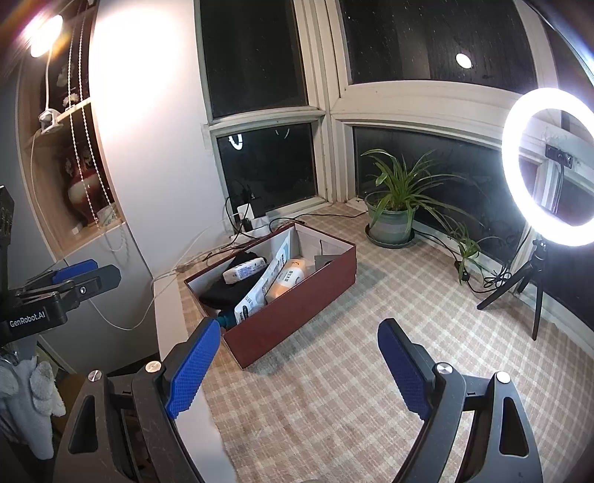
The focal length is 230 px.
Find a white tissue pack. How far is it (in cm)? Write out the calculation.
Pixel: (245, 270)
Edge pixels: (224, 279), (265, 261)
Size in the image = sqrt((265 - 224)**2 + (279 - 261)**2) = 45 px
Actual size ~ 9.0 cm
Distance from the camera = focal length * actual size / size in the image = 230 * 9.0 / 45 = 46.0 cm
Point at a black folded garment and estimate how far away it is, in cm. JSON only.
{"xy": [227, 294], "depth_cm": 36.4}
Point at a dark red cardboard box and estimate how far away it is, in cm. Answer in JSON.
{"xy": [297, 316], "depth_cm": 39.9}
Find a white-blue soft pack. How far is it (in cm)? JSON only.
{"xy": [260, 294], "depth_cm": 36.3}
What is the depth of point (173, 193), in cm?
55.6
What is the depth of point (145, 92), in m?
0.38
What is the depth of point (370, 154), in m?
0.71
